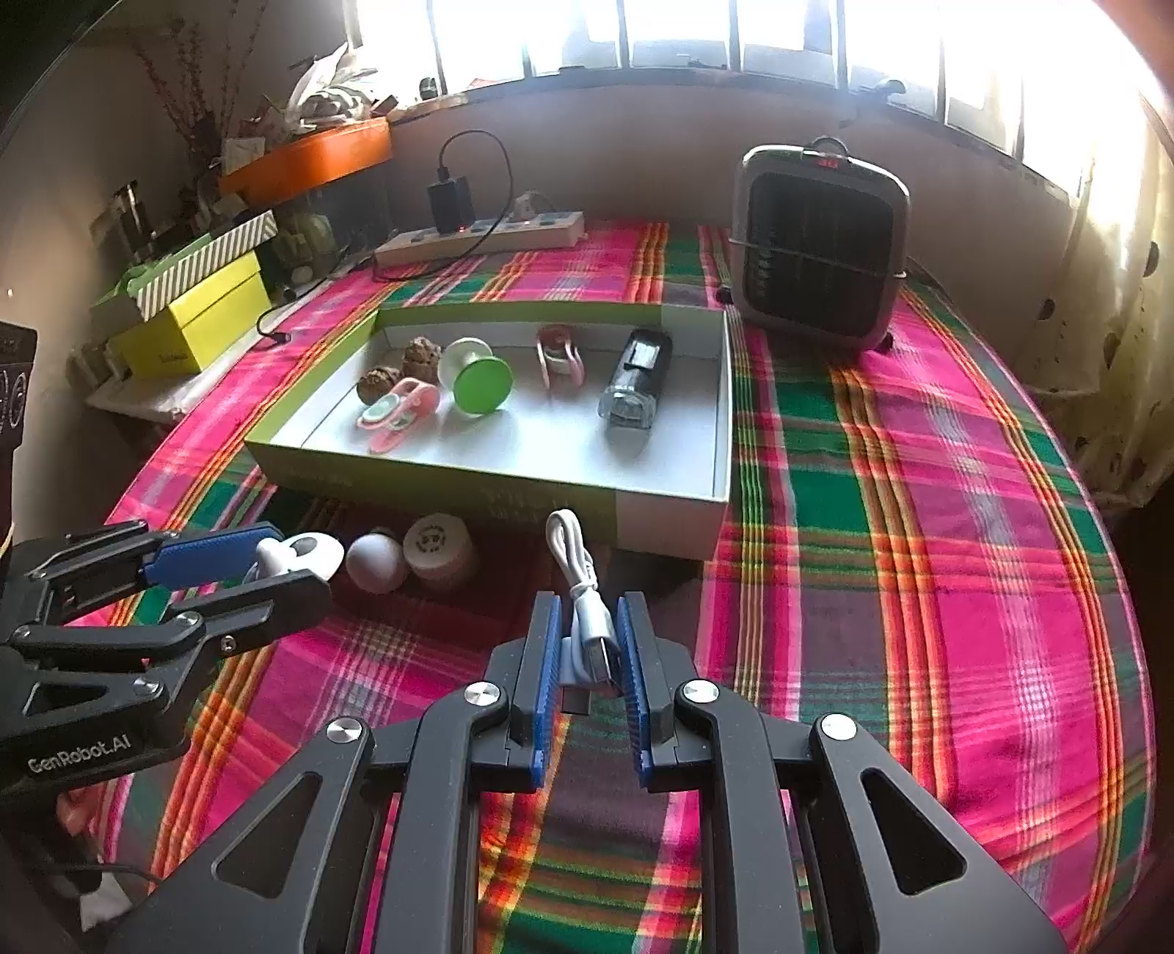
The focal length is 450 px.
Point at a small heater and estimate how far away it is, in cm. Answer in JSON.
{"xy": [819, 243], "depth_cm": 21.7}
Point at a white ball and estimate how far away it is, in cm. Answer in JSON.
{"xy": [376, 562], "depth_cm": 15.8}
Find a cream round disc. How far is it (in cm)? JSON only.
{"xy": [439, 547], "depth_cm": 16.2}
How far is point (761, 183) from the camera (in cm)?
21.3
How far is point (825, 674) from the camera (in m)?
0.133
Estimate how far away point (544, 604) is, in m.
0.112
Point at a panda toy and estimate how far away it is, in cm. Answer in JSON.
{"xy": [309, 551], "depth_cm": 12.8}
